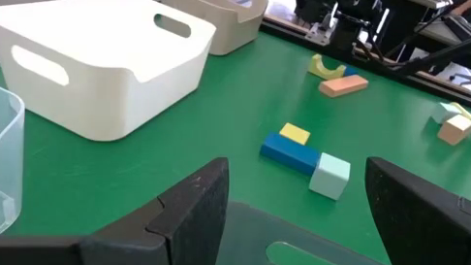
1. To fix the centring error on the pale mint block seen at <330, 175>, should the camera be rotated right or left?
right
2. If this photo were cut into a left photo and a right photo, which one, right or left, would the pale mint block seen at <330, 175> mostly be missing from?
left
